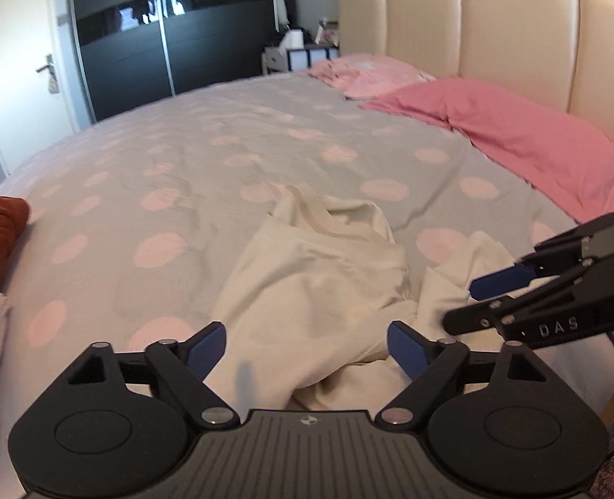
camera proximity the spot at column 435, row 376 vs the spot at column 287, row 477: the spot at column 287, row 477
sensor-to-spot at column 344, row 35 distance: 149 centimetres
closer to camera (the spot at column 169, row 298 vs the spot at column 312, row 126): the spot at column 169, row 298
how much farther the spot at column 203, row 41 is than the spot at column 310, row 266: 164 centimetres
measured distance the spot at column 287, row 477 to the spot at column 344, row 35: 196 centimetres
